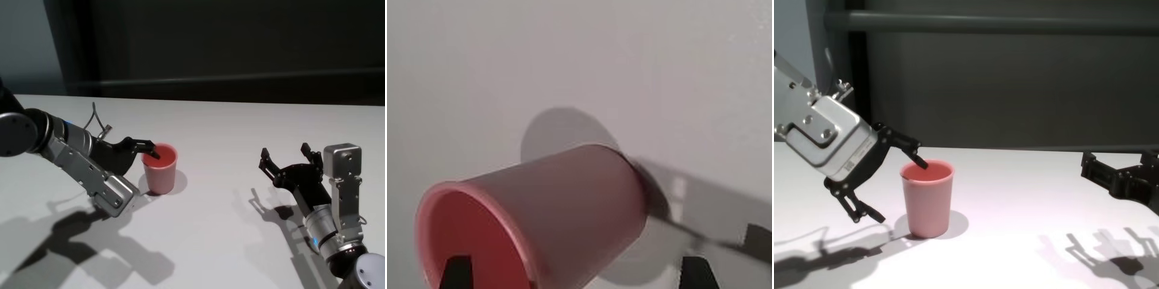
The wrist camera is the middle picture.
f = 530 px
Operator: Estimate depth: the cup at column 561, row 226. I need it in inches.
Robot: Roughly 7.3 inches from the viewpoint.
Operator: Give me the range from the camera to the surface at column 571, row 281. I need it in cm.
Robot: The surface at column 571, row 281 sits about 18.9 centimetres away.
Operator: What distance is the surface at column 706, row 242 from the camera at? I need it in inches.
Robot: About 8.8 inches.
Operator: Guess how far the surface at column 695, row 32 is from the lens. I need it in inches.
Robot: Around 8.0 inches.
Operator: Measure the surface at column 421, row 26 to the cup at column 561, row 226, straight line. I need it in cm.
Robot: Roughly 18.1 centimetres.
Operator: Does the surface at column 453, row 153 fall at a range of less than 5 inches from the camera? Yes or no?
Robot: No
